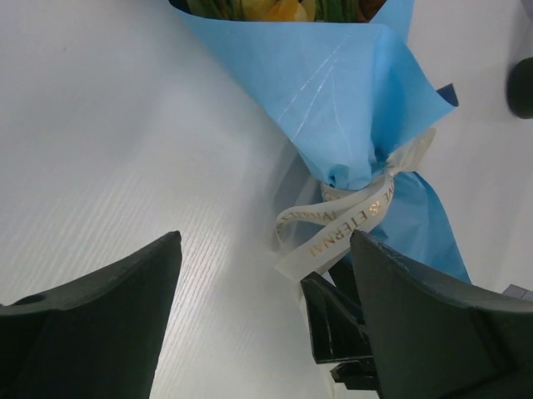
For the gripper to distance itself from the ribbon located at x=345, y=212, does it need to move left or right?
Answer: left
which way from the blue paper located at x=345, y=87 are the jaws in the image, right or left?
Answer: left
On screen, must the blue paper located at x=345, y=87 move down or up to reach the ribbon located at x=345, y=212?
Answer: down
